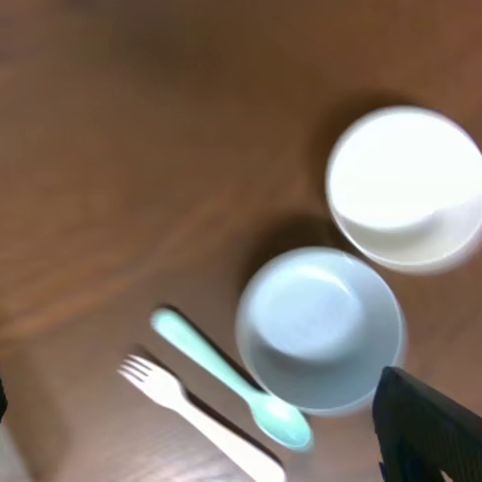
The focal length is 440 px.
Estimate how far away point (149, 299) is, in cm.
37.8
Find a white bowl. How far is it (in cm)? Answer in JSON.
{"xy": [410, 189], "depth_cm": 36.8}
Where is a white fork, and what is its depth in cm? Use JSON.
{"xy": [157, 383], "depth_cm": 36.8}
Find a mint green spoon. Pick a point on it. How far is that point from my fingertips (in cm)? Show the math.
Where the fingertips would meet: at (181, 398), depth ≈ 9.5 cm
Mint green spoon: at (283, 422), depth ≈ 35.3 cm
Ahead = object depth - fingertip depth = 35.3 - 9.5 = 25.8 cm
Right of the fingertips ≈ 8.3 cm
Down from the fingertips ≈ 11.4 cm
Distance = sqrt(ahead^2 + right^2 + down^2) = sqrt(25.8^2 + 8.3^2 + 11.4^2) = 29.4 cm
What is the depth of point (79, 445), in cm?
37.2
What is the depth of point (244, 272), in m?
0.37
